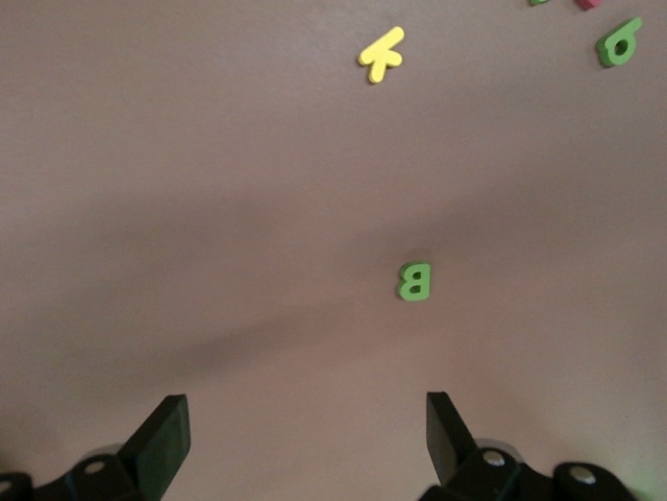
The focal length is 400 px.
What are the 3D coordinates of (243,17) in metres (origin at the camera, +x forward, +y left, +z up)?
(0.250, 0.058, 0.147)

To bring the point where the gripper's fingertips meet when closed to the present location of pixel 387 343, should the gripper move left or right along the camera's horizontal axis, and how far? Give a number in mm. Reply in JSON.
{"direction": "right", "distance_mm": 54}

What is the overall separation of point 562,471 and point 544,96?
292 millimetres

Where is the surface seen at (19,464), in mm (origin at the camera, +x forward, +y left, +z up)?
(307, 242, -163)

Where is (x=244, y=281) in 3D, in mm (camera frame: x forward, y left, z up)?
(301, 68, -22)

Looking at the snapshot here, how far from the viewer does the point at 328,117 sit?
0.28m

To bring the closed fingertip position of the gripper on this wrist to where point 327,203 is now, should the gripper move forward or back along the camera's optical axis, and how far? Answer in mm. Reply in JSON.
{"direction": "forward", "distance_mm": 133}

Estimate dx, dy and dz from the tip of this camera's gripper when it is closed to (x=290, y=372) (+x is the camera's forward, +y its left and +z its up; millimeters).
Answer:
(168, 27, -39)

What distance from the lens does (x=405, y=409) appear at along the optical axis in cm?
36.9

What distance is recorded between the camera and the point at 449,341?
1.170 ft

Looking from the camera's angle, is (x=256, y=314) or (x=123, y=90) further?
(x=256, y=314)

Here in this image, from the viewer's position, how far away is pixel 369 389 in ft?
1.16

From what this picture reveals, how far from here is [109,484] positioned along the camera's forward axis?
0.315ft

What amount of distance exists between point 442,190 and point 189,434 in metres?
0.24

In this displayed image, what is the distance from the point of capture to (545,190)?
0.33 m

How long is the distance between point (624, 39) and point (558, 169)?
10.2cm

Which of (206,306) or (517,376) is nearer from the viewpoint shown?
(206,306)

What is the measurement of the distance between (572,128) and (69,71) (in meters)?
0.36

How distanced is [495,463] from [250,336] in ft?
0.79

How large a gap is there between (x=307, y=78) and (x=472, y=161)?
0.456 feet

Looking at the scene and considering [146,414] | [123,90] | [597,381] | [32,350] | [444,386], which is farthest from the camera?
[597,381]

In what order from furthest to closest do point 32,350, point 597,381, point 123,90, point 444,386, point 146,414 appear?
1. point 597,381
2. point 444,386
3. point 146,414
4. point 32,350
5. point 123,90

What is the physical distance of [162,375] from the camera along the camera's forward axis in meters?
0.31

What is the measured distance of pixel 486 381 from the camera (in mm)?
379

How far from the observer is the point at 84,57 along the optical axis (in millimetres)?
239

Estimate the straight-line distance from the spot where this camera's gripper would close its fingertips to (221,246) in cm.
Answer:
15.8

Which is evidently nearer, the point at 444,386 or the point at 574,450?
the point at 444,386
